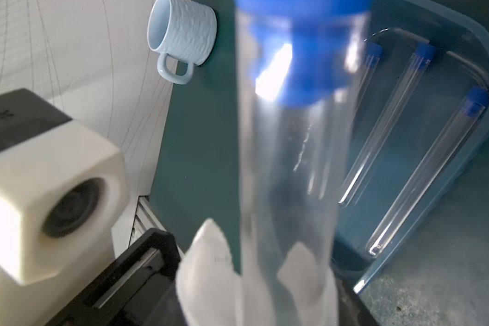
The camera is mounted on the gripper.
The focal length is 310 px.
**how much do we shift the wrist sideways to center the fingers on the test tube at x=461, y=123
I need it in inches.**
Right by 6.2 in.

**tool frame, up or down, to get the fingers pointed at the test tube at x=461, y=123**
Down.

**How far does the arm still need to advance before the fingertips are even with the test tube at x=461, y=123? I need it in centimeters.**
About 15.8 cm.

